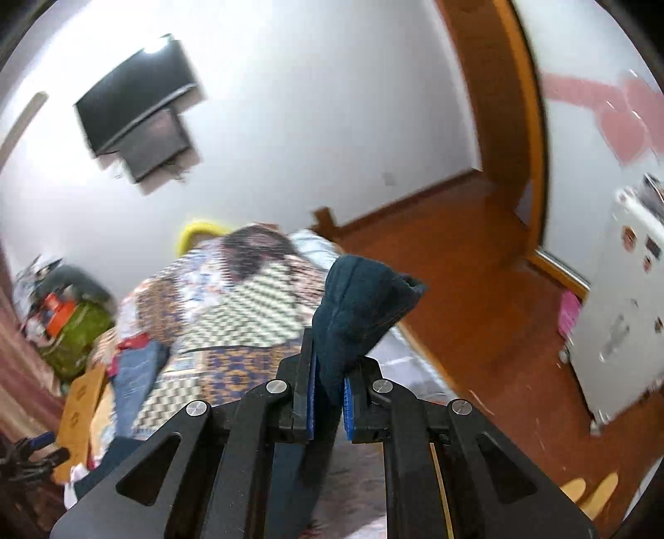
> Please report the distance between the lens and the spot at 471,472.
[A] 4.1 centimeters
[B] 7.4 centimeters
A
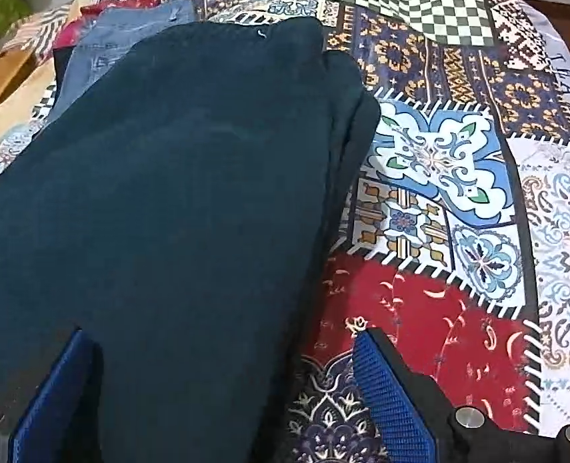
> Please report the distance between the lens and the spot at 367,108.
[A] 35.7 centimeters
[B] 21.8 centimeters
B
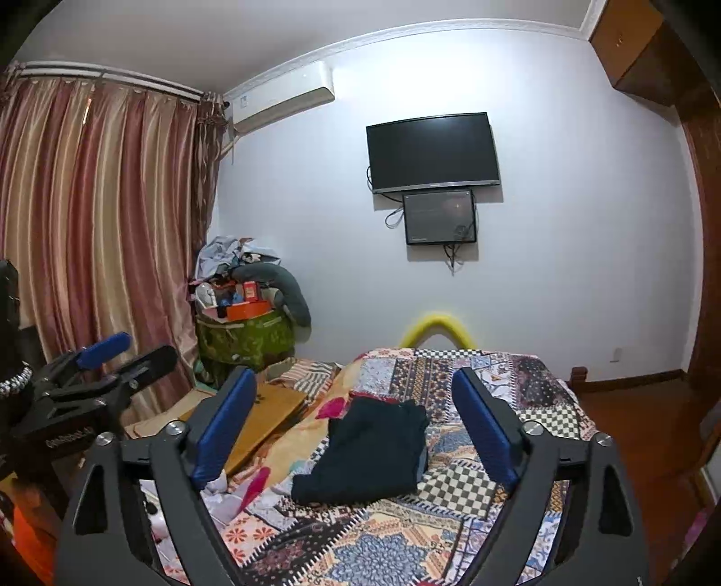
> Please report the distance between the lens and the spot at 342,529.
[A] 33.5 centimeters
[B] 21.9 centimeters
A
